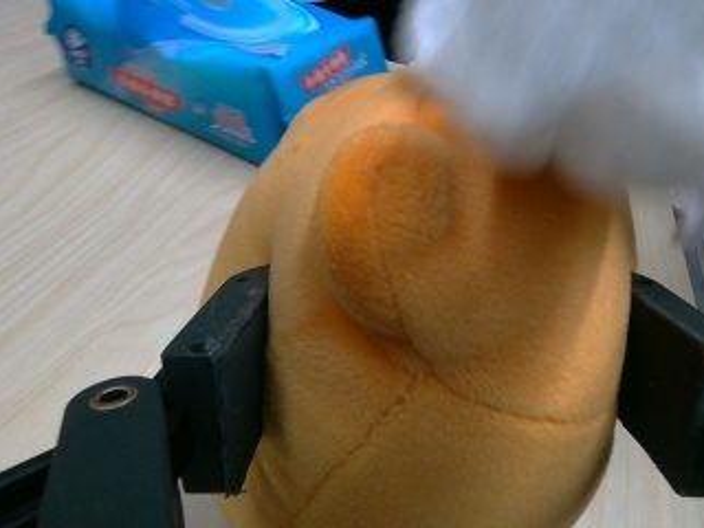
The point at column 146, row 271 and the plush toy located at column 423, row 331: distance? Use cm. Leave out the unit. 19.4
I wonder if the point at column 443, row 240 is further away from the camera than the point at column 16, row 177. no
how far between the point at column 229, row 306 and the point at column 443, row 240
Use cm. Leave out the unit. 3.7
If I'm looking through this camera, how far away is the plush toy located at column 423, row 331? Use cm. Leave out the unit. 6.6
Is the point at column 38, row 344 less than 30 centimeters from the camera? yes
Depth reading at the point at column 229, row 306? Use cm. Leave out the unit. 8.0
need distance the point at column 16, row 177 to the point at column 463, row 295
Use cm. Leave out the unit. 29.2
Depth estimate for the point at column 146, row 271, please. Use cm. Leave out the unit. 23.0
